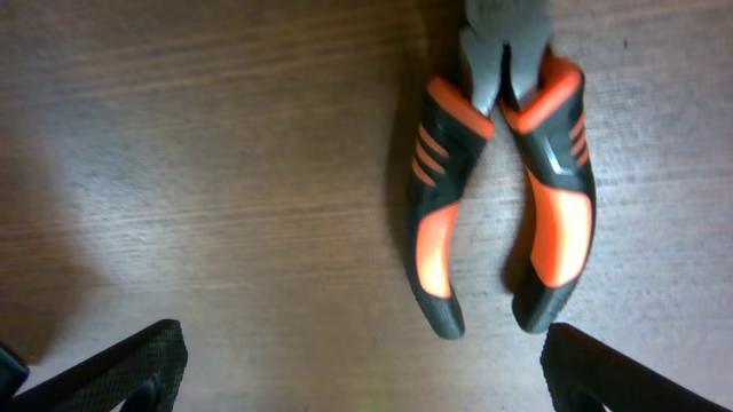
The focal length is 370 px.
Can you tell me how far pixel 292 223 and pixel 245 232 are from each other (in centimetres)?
1.7

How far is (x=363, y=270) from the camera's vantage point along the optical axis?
0.447ft

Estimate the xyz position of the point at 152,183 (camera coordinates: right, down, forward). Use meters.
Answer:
(-0.067, -0.007, 0.117)

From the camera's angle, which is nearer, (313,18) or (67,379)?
(67,379)

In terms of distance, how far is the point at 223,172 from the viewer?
0.11 m

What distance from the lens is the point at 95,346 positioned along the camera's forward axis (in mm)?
172

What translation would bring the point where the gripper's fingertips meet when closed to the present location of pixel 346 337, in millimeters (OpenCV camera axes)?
(-7, 22, 65)

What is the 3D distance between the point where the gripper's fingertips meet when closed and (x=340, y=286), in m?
0.05

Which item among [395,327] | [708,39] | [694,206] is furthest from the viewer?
[395,327]

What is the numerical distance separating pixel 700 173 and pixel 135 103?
0.16 m

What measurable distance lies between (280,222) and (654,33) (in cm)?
11.4

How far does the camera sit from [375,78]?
0.10 metres

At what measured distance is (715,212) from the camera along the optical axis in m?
0.12

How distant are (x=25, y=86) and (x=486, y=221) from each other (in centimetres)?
13.9

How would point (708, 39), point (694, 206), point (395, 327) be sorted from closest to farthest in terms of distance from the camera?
point (708, 39) < point (694, 206) < point (395, 327)

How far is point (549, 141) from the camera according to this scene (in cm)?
8.7

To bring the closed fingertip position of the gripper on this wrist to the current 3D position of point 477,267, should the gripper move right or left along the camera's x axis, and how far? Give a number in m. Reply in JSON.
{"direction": "right", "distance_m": 0.041}

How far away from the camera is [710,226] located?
119mm

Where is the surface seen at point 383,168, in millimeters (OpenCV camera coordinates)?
(6, -11, 111)

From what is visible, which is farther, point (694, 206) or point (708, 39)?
point (694, 206)

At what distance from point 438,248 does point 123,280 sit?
123 millimetres

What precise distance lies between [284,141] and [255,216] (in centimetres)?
3.1

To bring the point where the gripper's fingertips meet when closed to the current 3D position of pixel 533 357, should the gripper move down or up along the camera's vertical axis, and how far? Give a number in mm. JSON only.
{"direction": "down", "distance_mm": 33}

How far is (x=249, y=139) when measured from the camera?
0.11 metres

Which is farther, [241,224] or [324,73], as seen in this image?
[241,224]

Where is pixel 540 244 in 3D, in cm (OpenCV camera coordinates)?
(5.5, 1.2, 11.5)

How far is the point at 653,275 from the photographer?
0.13 m
